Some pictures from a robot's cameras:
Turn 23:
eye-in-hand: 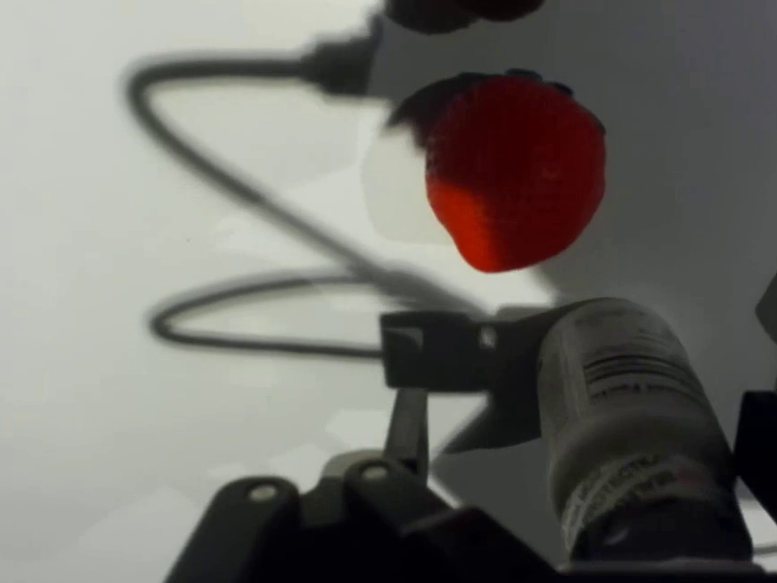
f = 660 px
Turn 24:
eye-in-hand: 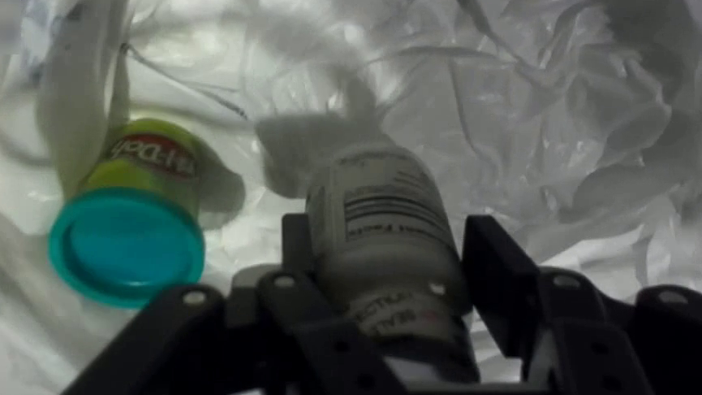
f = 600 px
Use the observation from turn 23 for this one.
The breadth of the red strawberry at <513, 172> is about 43 mm.
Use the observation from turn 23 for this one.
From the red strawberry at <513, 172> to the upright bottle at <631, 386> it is 65 mm.
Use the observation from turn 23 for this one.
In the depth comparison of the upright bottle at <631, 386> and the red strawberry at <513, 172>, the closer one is the red strawberry.
